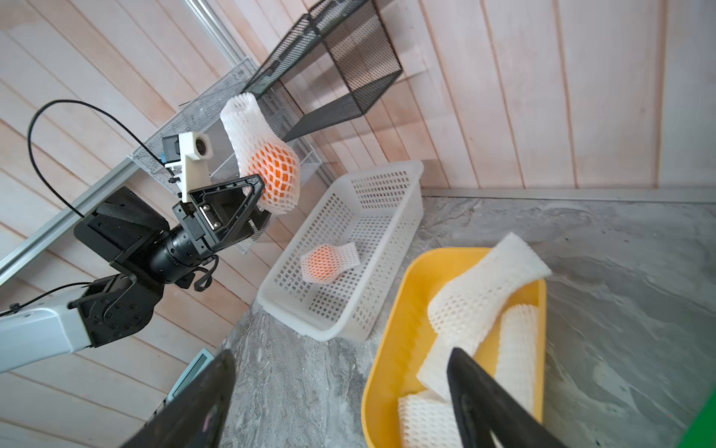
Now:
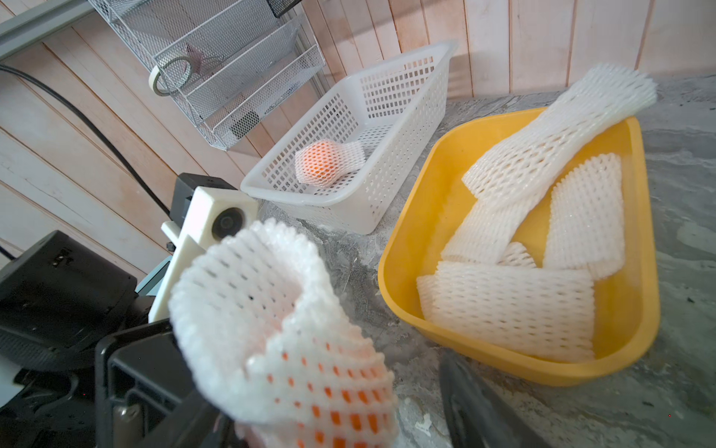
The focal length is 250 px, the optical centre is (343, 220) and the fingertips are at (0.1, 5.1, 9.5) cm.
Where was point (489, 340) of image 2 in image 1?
out of view
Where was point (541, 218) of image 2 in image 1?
[491, 348]
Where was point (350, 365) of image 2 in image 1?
out of view
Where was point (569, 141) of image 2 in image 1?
[493, 300]
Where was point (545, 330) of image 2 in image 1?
out of view
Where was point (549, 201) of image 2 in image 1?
[498, 333]
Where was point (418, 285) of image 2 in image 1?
[399, 407]
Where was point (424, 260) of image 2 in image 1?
[406, 377]
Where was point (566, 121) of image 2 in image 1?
[490, 283]
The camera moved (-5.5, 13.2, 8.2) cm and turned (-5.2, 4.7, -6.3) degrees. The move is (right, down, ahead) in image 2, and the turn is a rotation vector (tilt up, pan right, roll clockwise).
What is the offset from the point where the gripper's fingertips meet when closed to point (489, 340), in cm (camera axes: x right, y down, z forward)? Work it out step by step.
Match in image 1: out of view, so can't triangulate
Depth ~ 18.6 cm
Right of the camera ~ 10.9 cm
Down from the camera ~ 8.3 cm
Offset = (right, down, depth) - fingertips = (10.9, 8.3, 18.6) - (0.1, 5.1, 9.5) = (10.8, 3.2, 9.1) cm
Between the fingers? no
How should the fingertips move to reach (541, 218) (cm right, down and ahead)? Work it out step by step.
Match in image 1: (491, 348)
Lens distortion: small, but non-square pixels can throw off triangulation
Depth ~ 24.2 cm
Right of the camera = (x - centre x) * depth / focal length = (541 - 343) * 24.2 / 250 = 19.2 cm
Down from the camera = (y - centre y) * depth / focal length = (218 - 220) * 24.2 / 250 = -0.2 cm
Offset = (right, down, depth) - fingertips = (19.2, -0.2, 24.2) - (0.1, 5.1, 9.5) = (19.1, -5.3, 14.7) cm
Between the fingers? no
